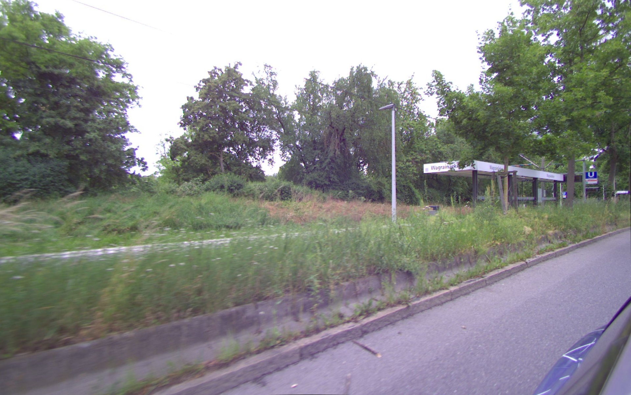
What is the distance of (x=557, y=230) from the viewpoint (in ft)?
32.3

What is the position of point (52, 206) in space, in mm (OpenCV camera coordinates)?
(-11788, 571, 14845)

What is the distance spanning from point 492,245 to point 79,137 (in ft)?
75.5

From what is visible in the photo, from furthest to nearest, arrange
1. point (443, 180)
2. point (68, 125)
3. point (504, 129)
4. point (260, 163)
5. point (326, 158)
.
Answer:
point (443, 180) → point (260, 163) → point (326, 158) → point (68, 125) → point (504, 129)

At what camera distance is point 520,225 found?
8.48 metres

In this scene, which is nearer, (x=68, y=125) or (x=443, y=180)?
(x=68, y=125)

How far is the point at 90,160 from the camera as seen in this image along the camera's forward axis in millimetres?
18949

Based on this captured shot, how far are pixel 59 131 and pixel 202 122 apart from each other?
30.4ft

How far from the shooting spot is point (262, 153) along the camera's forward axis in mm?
27734

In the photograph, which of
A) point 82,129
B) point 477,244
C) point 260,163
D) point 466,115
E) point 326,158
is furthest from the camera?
point 260,163

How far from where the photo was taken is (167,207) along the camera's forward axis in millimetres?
17142

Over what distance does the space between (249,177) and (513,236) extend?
22.9 metres

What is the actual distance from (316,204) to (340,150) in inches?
258

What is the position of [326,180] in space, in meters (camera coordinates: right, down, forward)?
(1.31, -1.10, 28.16)

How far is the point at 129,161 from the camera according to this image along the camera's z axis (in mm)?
19041

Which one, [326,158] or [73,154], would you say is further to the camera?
[326,158]

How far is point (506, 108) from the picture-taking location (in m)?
10.1

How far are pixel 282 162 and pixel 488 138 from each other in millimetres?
21894

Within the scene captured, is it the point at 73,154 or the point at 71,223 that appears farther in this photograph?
the point at 73,154

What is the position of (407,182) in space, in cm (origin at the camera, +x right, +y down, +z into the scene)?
(967, -108, 3279)

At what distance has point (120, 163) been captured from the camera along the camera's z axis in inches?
808

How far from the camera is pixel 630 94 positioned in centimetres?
1289

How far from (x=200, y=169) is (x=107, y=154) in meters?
8.17
